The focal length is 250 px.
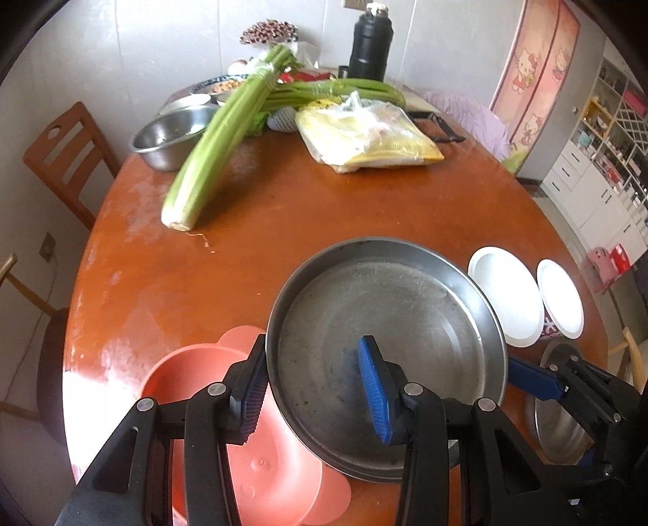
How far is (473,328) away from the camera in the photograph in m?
0.135

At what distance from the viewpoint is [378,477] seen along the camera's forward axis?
3.49 inches

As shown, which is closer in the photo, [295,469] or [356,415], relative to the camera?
[356,415]

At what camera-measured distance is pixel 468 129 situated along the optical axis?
3.229 feet

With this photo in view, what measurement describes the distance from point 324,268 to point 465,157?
0.490 m

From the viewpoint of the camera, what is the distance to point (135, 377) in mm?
173

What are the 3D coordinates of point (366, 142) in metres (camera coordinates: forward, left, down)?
(0.283, -0.060, -0.173)

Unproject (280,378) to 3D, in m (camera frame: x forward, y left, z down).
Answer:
(0.110, 0.019, 0.048)

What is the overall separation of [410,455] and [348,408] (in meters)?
0.064

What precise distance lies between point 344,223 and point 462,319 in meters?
0.179

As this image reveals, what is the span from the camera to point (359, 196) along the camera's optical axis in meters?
0.311

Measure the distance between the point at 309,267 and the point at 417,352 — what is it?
78 mm

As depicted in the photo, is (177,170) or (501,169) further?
(501,169)

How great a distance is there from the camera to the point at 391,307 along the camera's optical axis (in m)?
0.144

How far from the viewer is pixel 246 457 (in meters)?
0.145

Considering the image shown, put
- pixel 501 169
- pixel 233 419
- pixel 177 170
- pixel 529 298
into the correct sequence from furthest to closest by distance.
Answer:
pixel 501 169
pixel 177 170
pixel 529 298
pixel 233 419

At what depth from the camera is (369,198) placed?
0.311 meters

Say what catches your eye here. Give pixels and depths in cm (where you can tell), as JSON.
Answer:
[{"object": "pink plastic plate", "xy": [254, 439]}, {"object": "wooden chair", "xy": [65, 158]}, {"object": "steel basin", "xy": [171, 133], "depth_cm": 33.1}, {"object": "round steel plate", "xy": [389, 348], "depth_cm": 13.1}]
